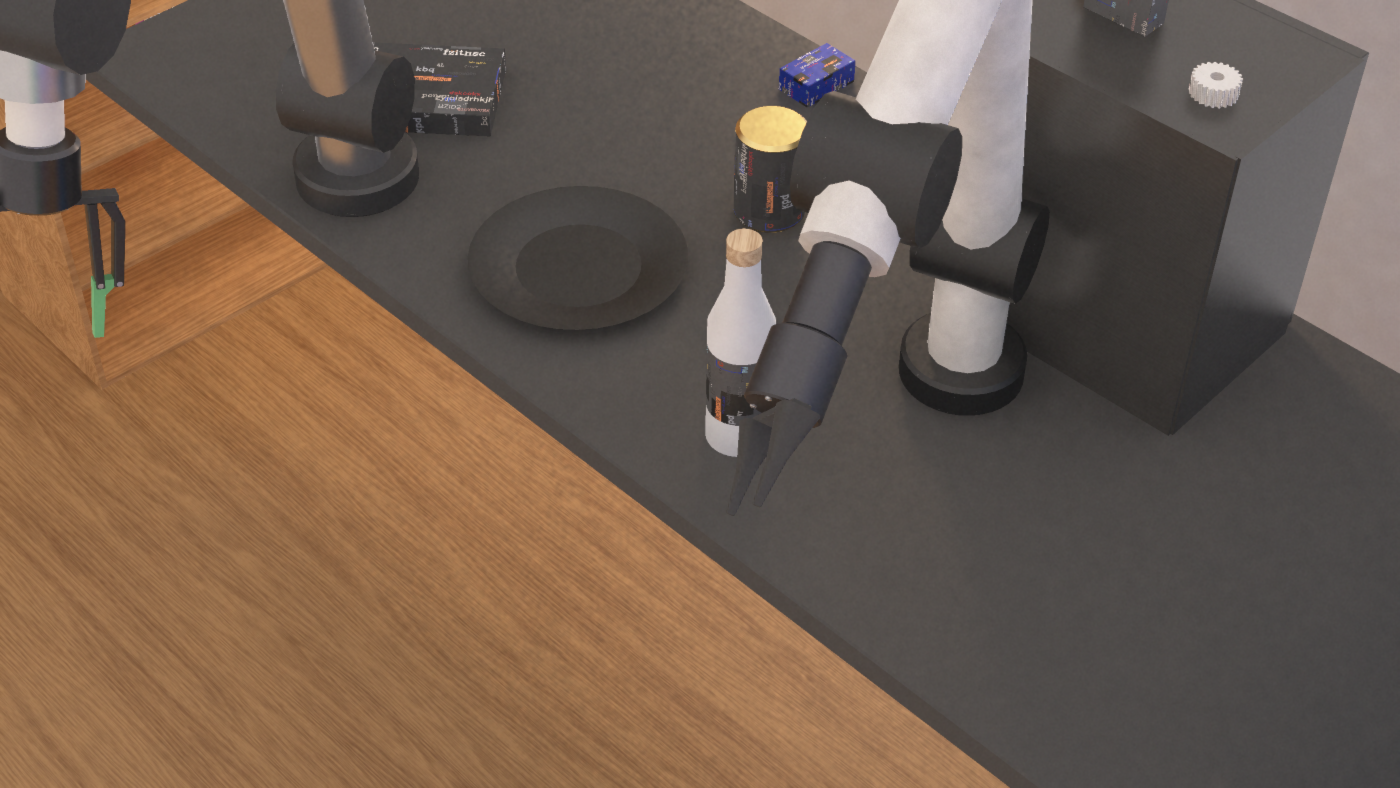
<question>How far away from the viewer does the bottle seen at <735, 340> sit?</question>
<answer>Approximately 1.73 m.</answer>
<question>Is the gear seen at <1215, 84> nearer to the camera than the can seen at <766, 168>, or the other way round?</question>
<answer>The gear.</answer>
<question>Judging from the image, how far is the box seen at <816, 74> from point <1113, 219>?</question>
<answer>Approximately 0.53 m.</answer>
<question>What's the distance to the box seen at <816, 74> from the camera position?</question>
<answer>Approximately 2.20 m.</answer>
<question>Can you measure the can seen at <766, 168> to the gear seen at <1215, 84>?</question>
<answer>Approximately 0.48 m.</answer>
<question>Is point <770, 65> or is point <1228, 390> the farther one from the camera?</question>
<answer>Point <770, 65>.</answer>
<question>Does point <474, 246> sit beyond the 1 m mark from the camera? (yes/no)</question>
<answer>Yes.</answer>
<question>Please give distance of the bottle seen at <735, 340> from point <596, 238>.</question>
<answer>Approximately 0.35 m.</answer>
